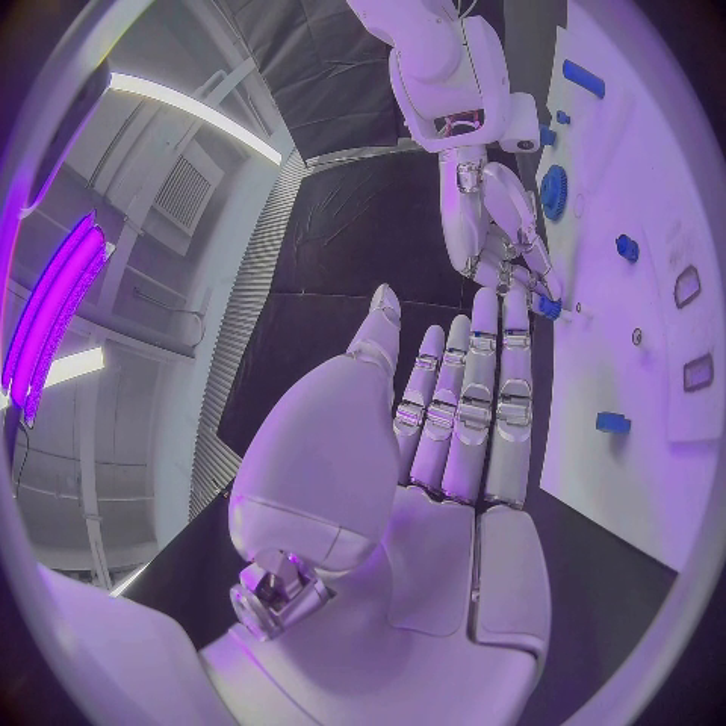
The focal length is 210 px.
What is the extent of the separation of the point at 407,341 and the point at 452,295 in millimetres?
218

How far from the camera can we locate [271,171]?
1494mm

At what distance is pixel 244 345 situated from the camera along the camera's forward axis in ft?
3.797

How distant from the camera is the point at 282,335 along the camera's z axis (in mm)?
976

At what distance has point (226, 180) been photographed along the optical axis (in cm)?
166.8

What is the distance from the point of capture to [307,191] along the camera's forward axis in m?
1.129

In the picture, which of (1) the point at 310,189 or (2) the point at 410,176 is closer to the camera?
(2) the point at 410,176

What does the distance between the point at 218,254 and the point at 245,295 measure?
78.1cm

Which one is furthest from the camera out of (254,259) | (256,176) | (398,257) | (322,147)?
(256,176)

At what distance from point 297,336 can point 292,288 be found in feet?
0.783

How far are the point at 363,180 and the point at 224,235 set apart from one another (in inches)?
59.70

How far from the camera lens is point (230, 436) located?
0.975 metres

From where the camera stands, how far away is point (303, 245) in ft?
3.410

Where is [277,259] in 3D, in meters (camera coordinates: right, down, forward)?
(-0.553, -0.525, 1.145)

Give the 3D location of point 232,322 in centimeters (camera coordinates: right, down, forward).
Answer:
(-95.6, -23.7, 126.7)

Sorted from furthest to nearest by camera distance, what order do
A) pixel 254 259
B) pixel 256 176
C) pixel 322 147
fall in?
pixel 256 176
pixel 254 259
pixel 322 147

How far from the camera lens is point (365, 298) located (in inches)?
32.43

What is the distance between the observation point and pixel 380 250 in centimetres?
83.6

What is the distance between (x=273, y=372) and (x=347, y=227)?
2.249 ft

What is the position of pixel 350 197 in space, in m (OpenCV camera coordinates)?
(-0.086, -0.721, 0.963)

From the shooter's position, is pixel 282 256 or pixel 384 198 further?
pixel 282 256

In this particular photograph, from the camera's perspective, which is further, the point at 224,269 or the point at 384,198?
the point at 224,269

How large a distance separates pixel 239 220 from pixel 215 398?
1321mm
